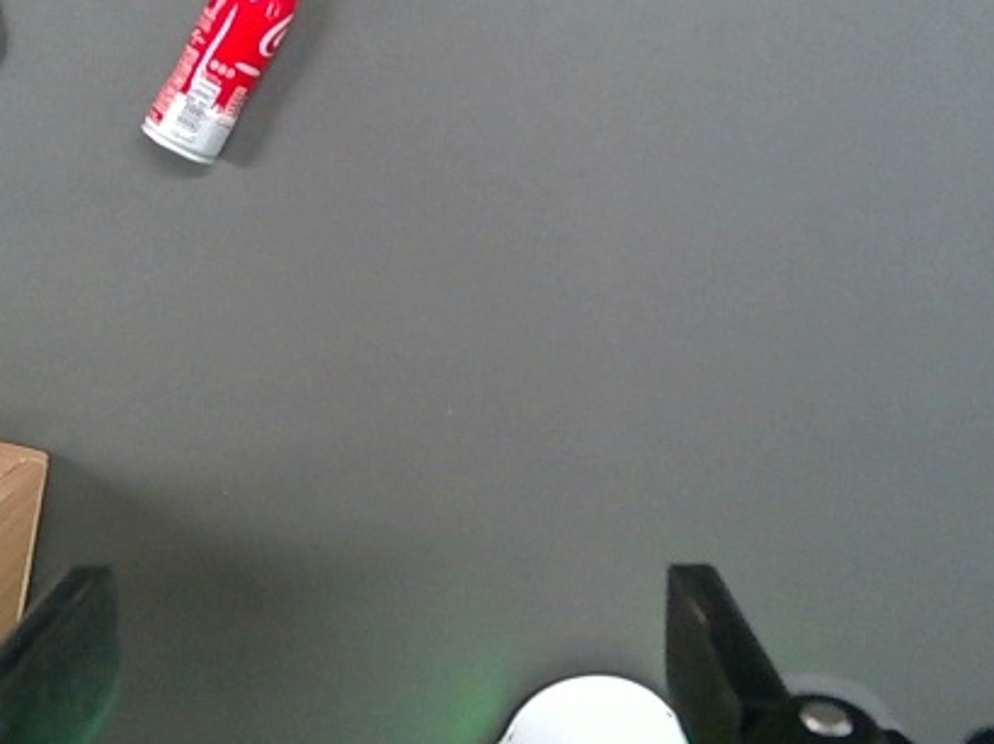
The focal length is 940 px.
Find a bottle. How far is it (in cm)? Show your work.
Position in the image: (248, 13)
Endpoints: (207, 3), (279, 43)
Apparent size = sqrt((279 - 207)^2 + (43 - 3)^2) = 82 px
Actual size: about 5.3 cm
Depth = focal length * actual size / apparent size = 940 * 5.3 / 82 = 60.8 cm
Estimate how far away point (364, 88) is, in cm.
65.9
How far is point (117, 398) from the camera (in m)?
0.691
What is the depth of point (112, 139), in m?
0.660
